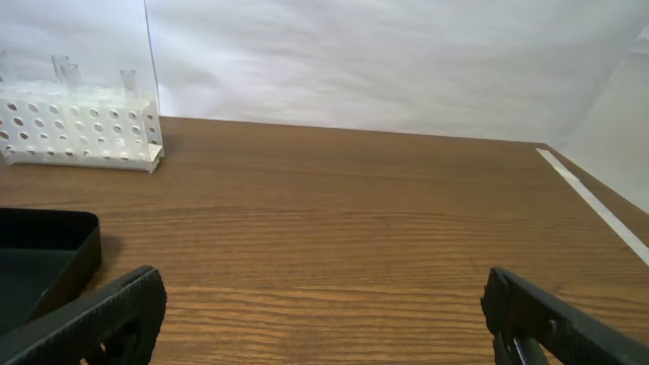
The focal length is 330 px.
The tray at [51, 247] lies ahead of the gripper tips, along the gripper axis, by 6.5 in.
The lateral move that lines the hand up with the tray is 10.1 in left.
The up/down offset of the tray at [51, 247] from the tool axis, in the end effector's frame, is 4.9 in down.
